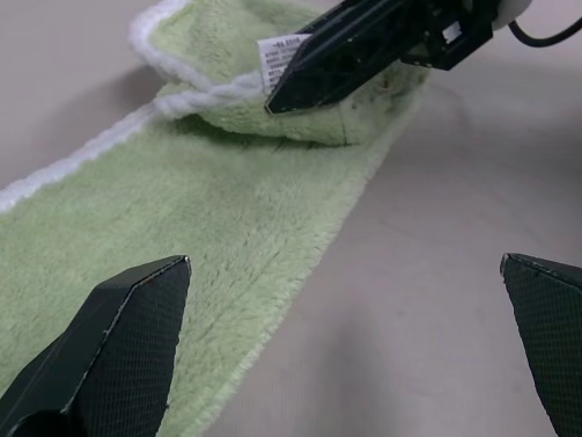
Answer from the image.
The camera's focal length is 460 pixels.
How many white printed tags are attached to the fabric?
One
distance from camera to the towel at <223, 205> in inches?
Approx. 7.3 inches
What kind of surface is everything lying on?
A plain, light greyish surface
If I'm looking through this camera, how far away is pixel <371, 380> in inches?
Approx. 5.4 inches
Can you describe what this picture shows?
A fluffy light green towel with white edging lies partly folded on a plain greyish surface, with a black robot gripper at its folded end and dark gripper fingers at the bottom corners of the view.
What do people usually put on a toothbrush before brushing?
Toothpaste
